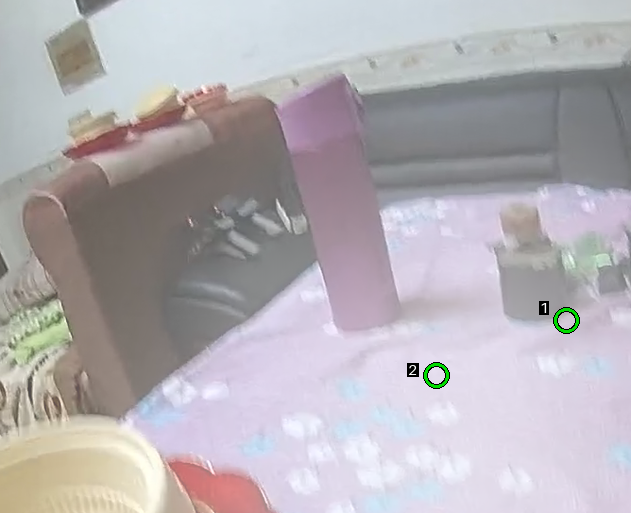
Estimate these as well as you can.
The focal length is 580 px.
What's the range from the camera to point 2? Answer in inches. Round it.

roughly 16 inches

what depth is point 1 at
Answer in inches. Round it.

roughly 17 inches

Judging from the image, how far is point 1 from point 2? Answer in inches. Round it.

roughly 5 inches

